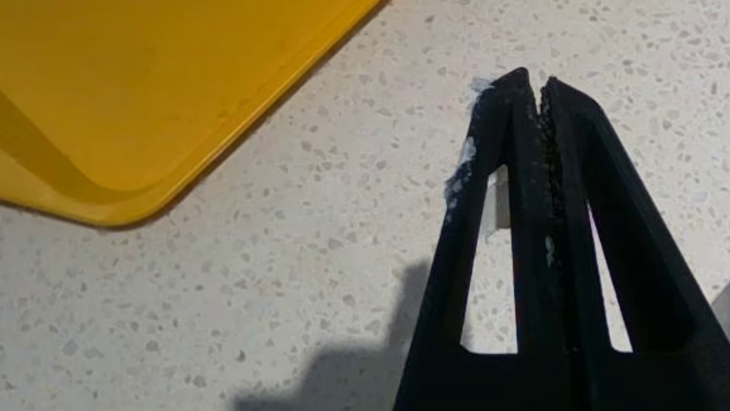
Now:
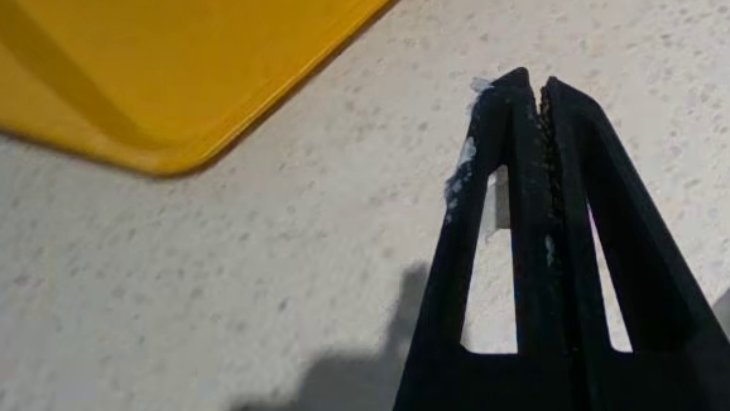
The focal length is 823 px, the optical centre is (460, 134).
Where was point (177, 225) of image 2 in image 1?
[130, 277]
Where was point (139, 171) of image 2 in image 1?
[90, 223]
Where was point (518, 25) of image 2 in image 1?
[475, 56]
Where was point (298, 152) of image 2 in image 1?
[253, 196]
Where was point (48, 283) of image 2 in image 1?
out of view
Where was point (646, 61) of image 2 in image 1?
[607, 89]
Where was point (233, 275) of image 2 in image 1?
[188, 327]
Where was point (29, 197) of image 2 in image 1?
out of view
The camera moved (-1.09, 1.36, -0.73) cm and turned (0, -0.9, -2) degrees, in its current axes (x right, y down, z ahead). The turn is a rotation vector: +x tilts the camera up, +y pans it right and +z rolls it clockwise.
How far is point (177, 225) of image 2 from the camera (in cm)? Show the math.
Match in image 1: (130, 277)
Lens distortion: small
With the camera's turn undone = (130, 277) rotated by (0, 0.9, 2) degrees = (140, 265)
Disparity in y = 265 - 225 = 40 px
Pixels from centre = 265 - 134 = 131 px
Depth = (focal length * move down - pixels from centre * move ahead) / disparity = (823 * 1.36 - 131 * (-0.73)) / 40 = (1119.28 - (-95.63)) / 40 = 1214.91 / 40 = 30.4 cm
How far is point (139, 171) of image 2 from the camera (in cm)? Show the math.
Match in image 1: (90, 223)
Lens distortion: small
With the camera's turn undone = (90, 223) rotated by (0, 0.9, 2) degrees = (103, 210)
Disparity in y = 210 - 171 = 39 px
Pixels from centre = 210 - 134 = 76 px
Depth = (focal length * move down - pixels from centre * move ahead) / disparity = (823 * 1.36 - 76 * (-0.73)) / 39 = (1119.28 - (-55.48)) / 39 = 1174.76 / 39 = 30.1 cm
